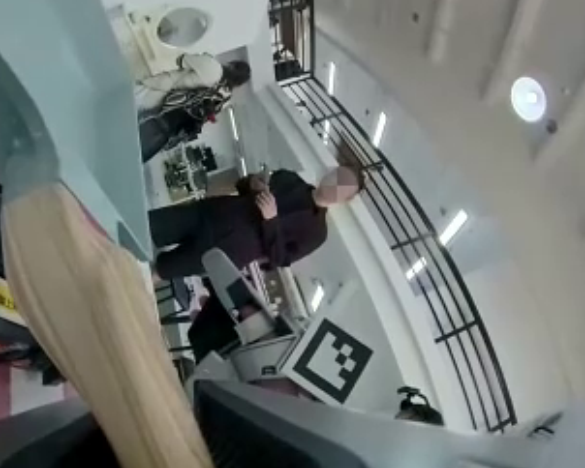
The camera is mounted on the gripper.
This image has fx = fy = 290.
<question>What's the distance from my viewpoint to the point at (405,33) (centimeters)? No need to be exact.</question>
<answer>Maybe 630 cm.</answer>
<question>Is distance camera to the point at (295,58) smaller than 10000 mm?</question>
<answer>Yep.</answer>
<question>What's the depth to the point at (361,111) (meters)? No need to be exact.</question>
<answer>Roughly 8.27 m from the viewpoint.</answer>
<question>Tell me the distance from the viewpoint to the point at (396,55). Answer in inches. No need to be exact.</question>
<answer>The camera is 261 in from the point at (396,55).</answer>
